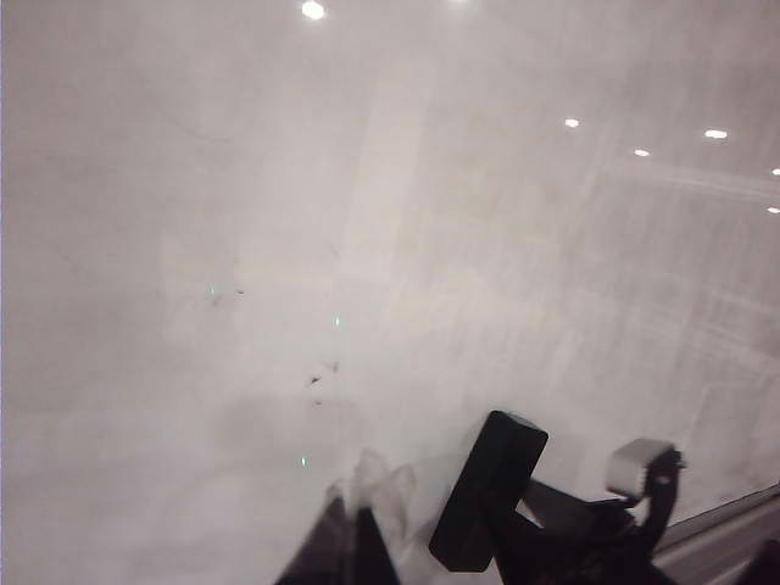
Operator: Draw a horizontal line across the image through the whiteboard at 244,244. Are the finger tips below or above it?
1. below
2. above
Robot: 1
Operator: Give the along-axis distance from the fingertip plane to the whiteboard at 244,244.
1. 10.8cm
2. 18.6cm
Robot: 2
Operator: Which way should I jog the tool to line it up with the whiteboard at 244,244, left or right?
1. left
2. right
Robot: 1
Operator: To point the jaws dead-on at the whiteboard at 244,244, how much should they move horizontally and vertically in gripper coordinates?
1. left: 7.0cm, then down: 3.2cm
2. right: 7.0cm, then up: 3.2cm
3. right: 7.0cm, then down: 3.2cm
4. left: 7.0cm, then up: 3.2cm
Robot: 1
